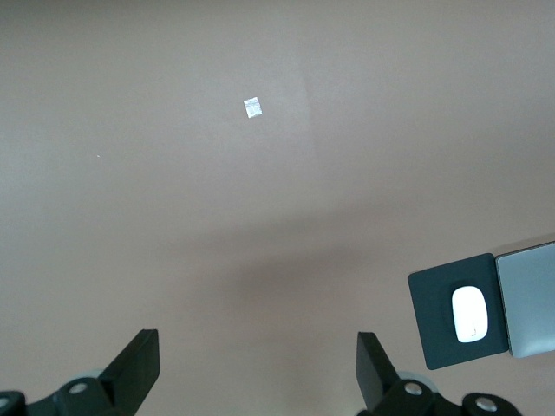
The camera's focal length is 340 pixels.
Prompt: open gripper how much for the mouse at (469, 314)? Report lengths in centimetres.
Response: Looks like 6.1 cm.

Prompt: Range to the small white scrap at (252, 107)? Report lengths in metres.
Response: About 0.566 m.

